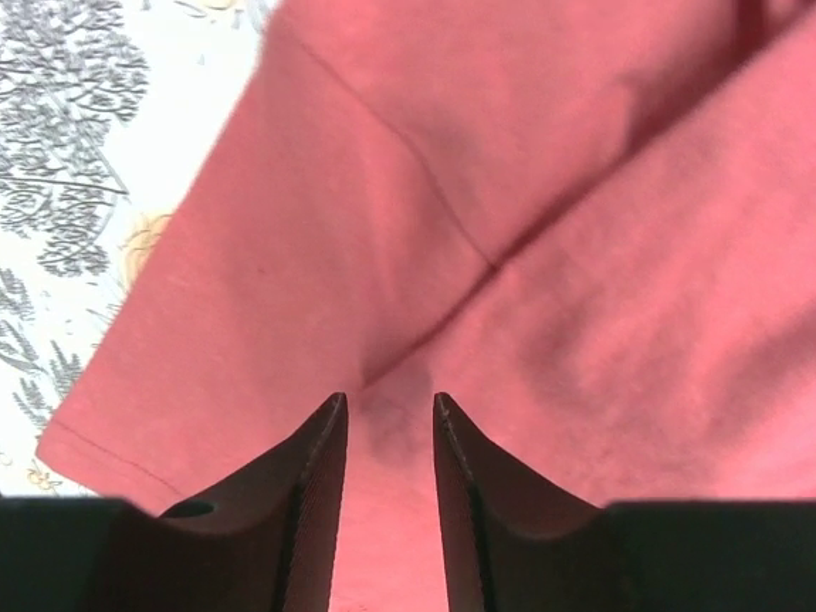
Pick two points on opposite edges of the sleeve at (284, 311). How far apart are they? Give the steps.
Real size: about 7.4 cm
Edge pixels: (160, 242), (385, 368)
Apparent size = sqrt((385 - 160)^2 + (368 - 242)^2) = 258 px
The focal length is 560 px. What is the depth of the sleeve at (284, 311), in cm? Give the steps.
Distance from the camera = focal length * real size / apparent size = 560 * 7.4 / 258 = 16.1 cm
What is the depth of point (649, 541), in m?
0.03
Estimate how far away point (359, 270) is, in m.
0.15
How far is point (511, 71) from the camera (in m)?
0.13
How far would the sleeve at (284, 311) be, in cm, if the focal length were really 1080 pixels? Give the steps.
Distance from the camera = focal length * real size / apparent size = 1080 * 7.4 / 258 = 31.0 cm
